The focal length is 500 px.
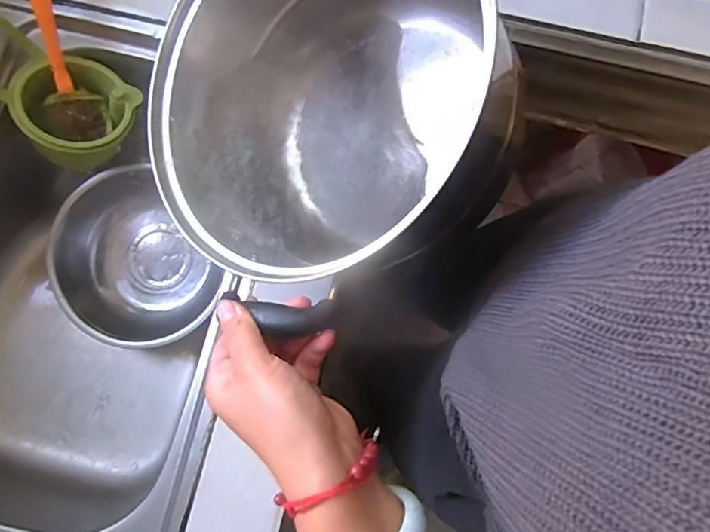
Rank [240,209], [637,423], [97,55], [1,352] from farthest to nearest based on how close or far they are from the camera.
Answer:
[1,352], [97,55], [240,209], [637,423]

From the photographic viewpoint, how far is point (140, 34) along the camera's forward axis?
55.0 centimetres

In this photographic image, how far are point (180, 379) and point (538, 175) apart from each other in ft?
3.164

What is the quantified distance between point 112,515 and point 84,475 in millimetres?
83

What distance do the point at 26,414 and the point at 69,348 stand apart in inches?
3.73

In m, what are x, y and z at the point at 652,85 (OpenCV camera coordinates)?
(0.364, -0.223, 0.639)

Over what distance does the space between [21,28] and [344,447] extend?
23.29 inches

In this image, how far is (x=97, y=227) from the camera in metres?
0.611

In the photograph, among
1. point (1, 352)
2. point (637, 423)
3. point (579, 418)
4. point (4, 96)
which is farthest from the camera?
point (1, 352)

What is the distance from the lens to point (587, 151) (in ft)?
3.824

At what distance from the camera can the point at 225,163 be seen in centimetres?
43.2

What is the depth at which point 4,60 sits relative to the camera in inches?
20.84

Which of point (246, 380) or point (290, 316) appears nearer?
point (246, 380)

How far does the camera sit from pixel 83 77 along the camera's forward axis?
22.57 inches

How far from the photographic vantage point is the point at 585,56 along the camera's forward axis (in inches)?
23.74

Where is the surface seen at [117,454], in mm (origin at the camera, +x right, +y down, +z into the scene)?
(-301, 238, 621)

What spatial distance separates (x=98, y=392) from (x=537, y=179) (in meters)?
1.057

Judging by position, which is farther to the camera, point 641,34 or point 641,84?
point 641,84

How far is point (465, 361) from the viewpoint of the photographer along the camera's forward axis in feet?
0.989

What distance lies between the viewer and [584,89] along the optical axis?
697mm

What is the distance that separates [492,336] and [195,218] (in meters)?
0.230

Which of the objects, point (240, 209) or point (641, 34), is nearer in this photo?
point (240, 209)

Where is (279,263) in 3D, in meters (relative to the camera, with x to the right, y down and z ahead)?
(-0.062, -0.002, 0.405)
